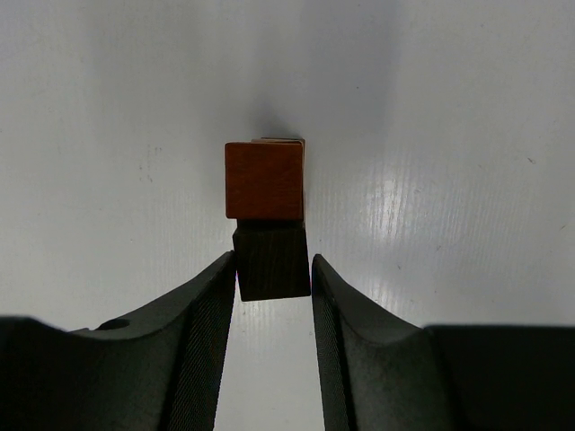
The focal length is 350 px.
Operator: Regarding the picture, is the reddish-brown block at pixel (264,170) down or up from the dark brown block at pixel (270,247)?
Options: down | up
Robot: up
Operator: Does the dark brown block at pixel (270,247) span more than 1.6 centimetres in width?
Options: Yes | No
Robot: Yes
Operator: Would a finger opening of 5 centimetres be wide enough for the reddish-brown block at pixel (264,170)?
Options: No | Yes
Robot: Yes
